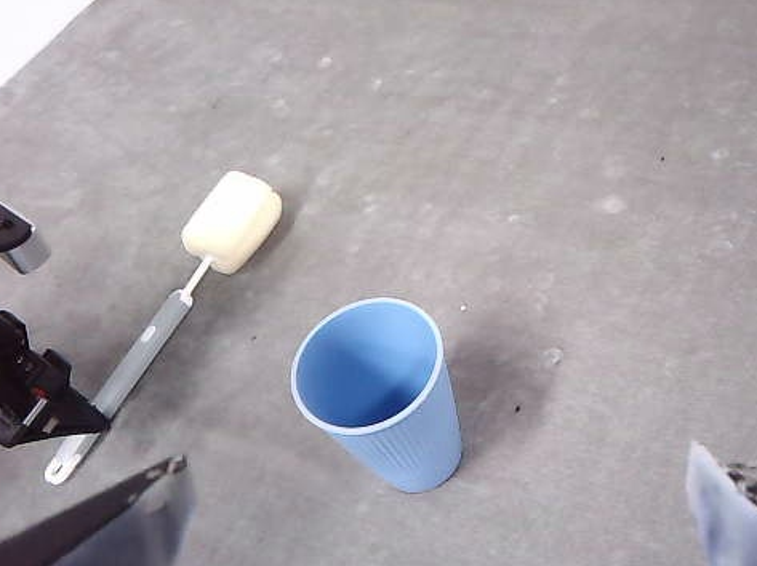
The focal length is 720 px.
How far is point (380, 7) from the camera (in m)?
0.775
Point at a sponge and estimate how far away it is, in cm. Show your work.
Position in the image: (237, 215)
Edge pixels: (203, 258), (264, 182)
Span in pixels = √((264 - 203)² + (258 - 182)²) = 97 px
Actual span ≈ 7.7 cm
Depth = focal length × actual span / span in pixels = 720 × 7.7 / 97 = 57.2 cm
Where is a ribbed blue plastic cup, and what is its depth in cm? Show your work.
Position in the image: (368, 379)
Edge pixels: (354, 302), (391, 484)
Span in pixels = √((391 - 354)² + (484 - 302)²) = 186 px
Actual span ≈ 11.0 cm
Depth = focal length × actual span / span in pixels = 720 × 11.0 / 186 = 42.6 cm
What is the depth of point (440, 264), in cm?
54.3
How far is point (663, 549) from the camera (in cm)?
38.7
